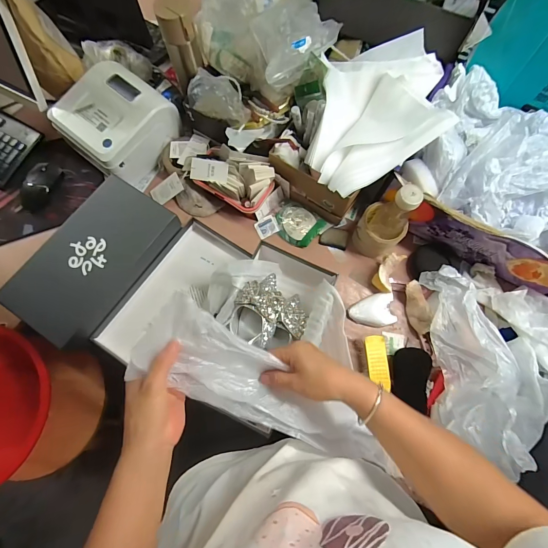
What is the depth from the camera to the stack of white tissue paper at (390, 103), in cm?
59.5
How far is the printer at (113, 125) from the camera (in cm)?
66.9
